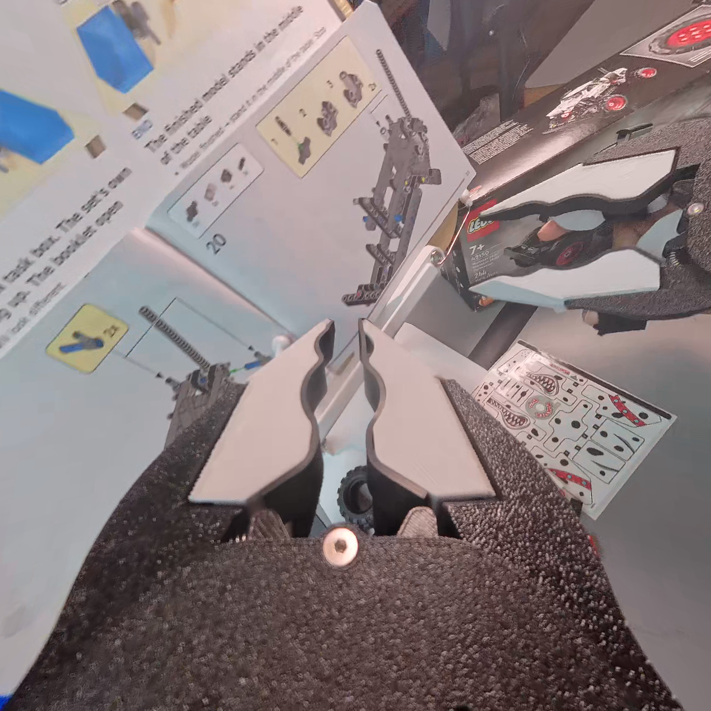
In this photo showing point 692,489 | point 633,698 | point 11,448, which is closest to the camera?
point 633,698

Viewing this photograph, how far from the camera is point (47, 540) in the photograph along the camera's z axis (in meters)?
0.14

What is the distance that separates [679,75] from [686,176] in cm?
14.6

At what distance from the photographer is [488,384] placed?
31.1cm

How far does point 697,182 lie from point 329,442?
0.34m

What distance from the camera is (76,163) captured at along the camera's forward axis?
0.13 meters

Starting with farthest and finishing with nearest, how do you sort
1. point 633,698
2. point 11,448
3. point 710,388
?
point 710,388 → point 11,448 → point 633,698

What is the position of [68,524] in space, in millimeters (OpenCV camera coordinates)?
(-137, 81, 143)

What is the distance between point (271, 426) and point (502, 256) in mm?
303

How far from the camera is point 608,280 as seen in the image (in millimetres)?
166

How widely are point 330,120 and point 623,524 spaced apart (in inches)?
13.43

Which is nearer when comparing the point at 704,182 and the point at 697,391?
the point at 704,182

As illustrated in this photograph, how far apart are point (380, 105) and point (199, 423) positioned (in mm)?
213

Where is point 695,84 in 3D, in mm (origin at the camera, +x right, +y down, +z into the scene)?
(248, -198, 218)

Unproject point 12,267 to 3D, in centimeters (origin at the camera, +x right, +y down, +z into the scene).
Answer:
(-14.5, -3.7, 12.6)

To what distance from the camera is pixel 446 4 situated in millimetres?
2214

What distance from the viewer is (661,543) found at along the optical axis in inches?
8.17

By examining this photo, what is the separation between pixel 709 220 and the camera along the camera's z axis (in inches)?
5.62

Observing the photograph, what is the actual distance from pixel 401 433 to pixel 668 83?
346mm

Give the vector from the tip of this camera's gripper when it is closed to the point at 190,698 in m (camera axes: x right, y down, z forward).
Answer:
(-0.021, 0.057, -0.116)

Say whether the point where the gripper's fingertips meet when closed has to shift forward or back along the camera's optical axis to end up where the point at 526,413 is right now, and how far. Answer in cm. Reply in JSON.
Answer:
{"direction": "forward", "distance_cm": 13.1}

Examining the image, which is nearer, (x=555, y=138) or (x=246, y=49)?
(x=246, y=49)

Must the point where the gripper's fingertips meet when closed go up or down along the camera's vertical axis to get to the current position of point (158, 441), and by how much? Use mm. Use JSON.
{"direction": "down", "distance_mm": 59}

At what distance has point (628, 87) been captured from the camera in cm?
23.7

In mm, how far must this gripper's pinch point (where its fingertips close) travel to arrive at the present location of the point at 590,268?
141

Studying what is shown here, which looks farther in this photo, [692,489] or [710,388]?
[710,388]

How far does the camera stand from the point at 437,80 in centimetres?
218.5
